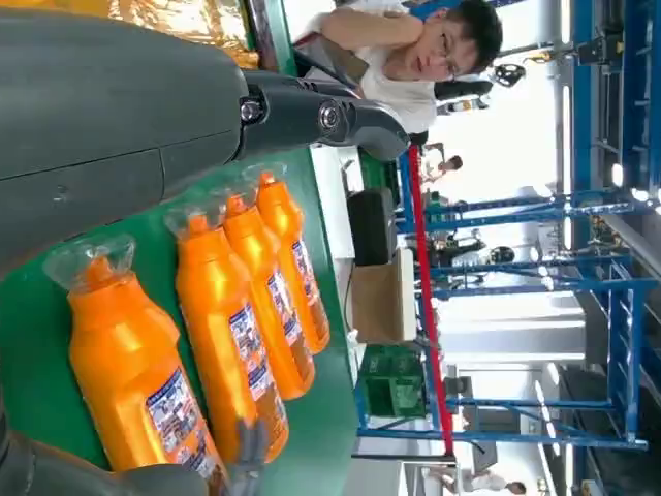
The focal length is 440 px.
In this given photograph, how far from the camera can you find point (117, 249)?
0.326 meters

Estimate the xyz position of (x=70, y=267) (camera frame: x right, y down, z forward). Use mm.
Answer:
(-186, 14, 303)

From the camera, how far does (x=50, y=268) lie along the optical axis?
30.2 centimetres

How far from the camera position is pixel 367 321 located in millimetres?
1177

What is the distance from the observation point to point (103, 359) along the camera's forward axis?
309mm

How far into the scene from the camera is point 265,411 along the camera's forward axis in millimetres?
498

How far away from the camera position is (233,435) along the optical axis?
0.464 metres

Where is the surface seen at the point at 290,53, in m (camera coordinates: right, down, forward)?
(-0.082, -0.397, 0.898)

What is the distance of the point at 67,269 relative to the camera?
11.90 inches

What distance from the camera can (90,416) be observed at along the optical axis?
0.343 meters

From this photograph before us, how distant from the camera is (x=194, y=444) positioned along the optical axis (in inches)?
14.38
